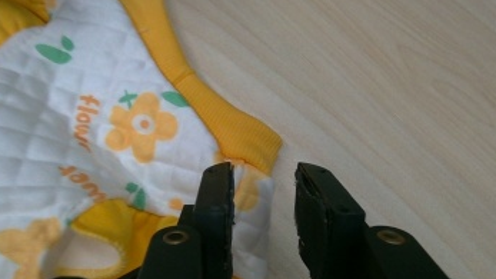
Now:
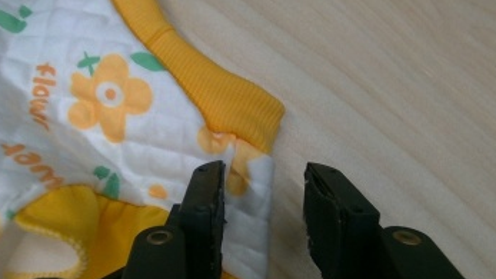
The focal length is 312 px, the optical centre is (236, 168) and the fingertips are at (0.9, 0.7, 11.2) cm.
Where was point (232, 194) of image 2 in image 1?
[241, 209]
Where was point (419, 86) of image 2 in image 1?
[391, 127]
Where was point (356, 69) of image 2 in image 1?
[340, 111]
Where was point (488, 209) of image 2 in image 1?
[444, 229]
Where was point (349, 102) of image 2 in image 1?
[334, 137]
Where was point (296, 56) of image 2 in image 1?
[292, 98]
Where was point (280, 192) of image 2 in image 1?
[278, 210]
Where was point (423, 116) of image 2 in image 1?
[394, 151]
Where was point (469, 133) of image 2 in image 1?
[431, 167]
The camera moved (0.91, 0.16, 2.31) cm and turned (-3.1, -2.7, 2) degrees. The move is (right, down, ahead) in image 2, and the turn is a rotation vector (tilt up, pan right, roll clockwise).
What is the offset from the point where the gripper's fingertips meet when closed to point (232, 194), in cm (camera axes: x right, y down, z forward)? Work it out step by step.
In image 1: (241, 209)
Lens distortion: small
Without the rotation = (241, 209) rotated by (3.1, 2.7, -2) degrees = (257, 192)
Shift in x = 257 − 232 = 25 px
Pixels from centre = 257 − 236 = 21 px
Depth = (focal length × move right − pixels from centre × move ahead) ÷ shift = (312 × 0.91 − 21 × 2.31) ÷ 25 = (283.92 − 48.51) ÷ 25 = 235.41 ÷ 25 = 9.4 cm
Right of the camera = (x − centre x) × depth ÷ focal length = (232 − 236) × 9.4 ÷ 312 = -0.1 cm
Down from the camera = (y − centre y) × depth ÷ focal length = (194 − 168) × 9.4 ÷ 312 = 0.8 cm
From the fingertips = (right, down, depth) − fingertips = (-0.1, 0.8, 9.4) − (0.9, 0.7, 11.2) = (-1.0, 0.1, -1.8) cm
Between the fingers? yes
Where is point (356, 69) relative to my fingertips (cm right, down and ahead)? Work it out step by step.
In image 1: (340, 111)
Lens distortion: small
Without the rotation = (340, 111) rotated by (3.1, 2.7, -2) degrees = (356, 88)
Shift in y = 88 − 69 = 19 px
Pixels from centre = 88 − 168 = -80 px
Depth = (focal length × move down − pixels from centre × move ahead) ÷ shift = (312 × 0.16 − (-80) × 2.31) ÷ 19 = (49.92 − (-184.8)) ÷ 19 = 234.72 ÷ 19 = 12.4 cm
Right of the camera = (x − centre x) × depth ÷ focal length = (356 − 236) × 12.4 ÷ 312 = 4.8 cm
Down from the camera = (y − centre y) × depth ÷ focal length = (69 − 168) × 12.4 ÷ 312 = -3.9 cm
From the fingertips = (right, down, depth) − fingertips = (4.8, -3.9, 12.4) − (0.9, 0.7, 11.2) = (3.9, -4.6, 1.2) cm
Between the fingers? no
